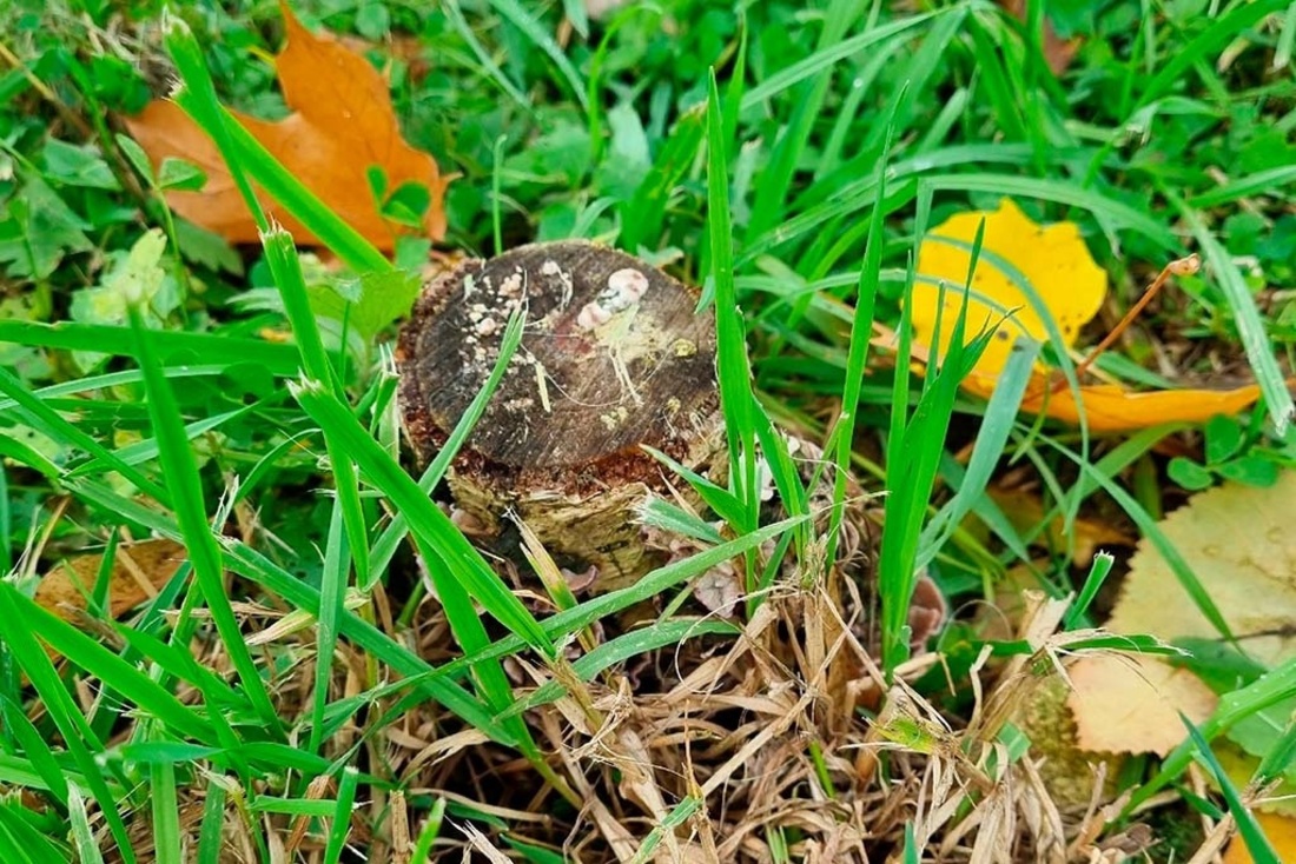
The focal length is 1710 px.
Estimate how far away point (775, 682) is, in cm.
35.7
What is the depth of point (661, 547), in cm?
36.2
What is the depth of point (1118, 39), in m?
0.512
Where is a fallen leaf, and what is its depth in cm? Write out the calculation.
Position in the image: (1055, 297)
Opposite edges: (923, 240), (1197, 421)
Apparent size = √((1197 − 923)² + (421 − 240)²) = 328 px
Actual size ≈ 8.4 cm
Depth = focal length × actual size / apparent size = 1710 × 8.4 / 328 = 43.8 cm
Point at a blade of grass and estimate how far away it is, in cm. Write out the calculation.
Position in the image: (855, 357)
Opposite edges: (828, 566), (903, 95)
Apparent size = √((903 − 828)² + (566 − 95)²) = 477 px
Actual size ≈ 9.4 cm
Depth = focal length × actual size / apparent size = 1710 × 9.4 / 477 = 33.7 cm
